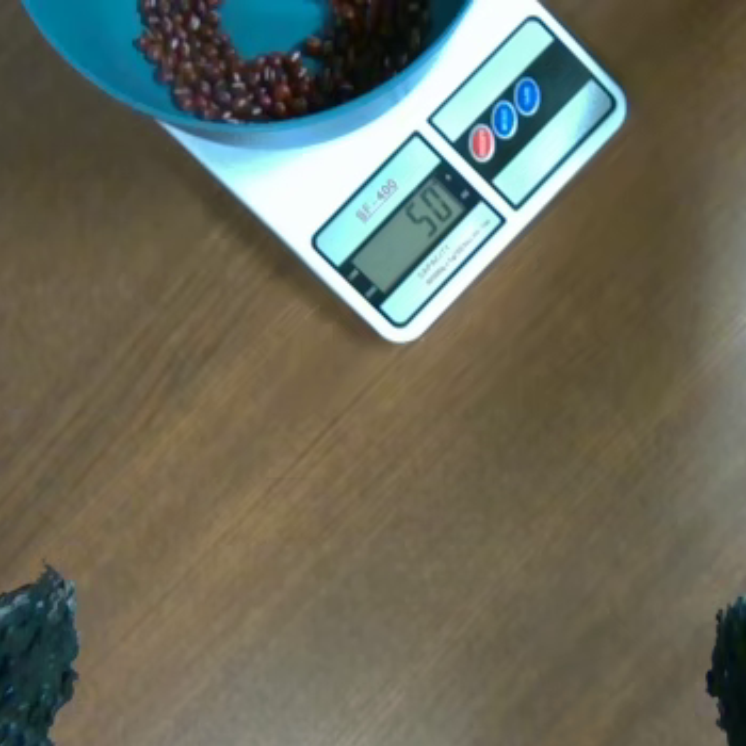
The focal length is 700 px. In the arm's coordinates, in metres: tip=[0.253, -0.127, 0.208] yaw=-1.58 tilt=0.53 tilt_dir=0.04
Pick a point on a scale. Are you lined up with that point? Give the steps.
Scale: at (397, 203)
Where the gripper would land: (417, 496)
Gap right in the image ≈ -0.009 m
Gap up in the image ≈ 0.127 m
Image right, in the arm's axes = (cos(yaw), sin(yaw)) = (cos(-1.58), sin(-1.58)) = (-0.009, -1.000)
Image up, in the arm's axes = (-sin(yaw), cos(yaw)) = (1.000, -0.009)
Move = gap right × image right + gap up × image up = -0.009 × (-0.009, -1.000) + 0.127 × (1.000, -0.009) = (0.127, 0.008) m
Target = tip + move = (0.253, -0.127) + (0.127, 0.008) = (0.380, -0.119) m
Distance to move = √(0.127² + 0.008²) = 0.127 m
Lined up (within 0.02 m)? 0.127 ≥ 0.02, so no
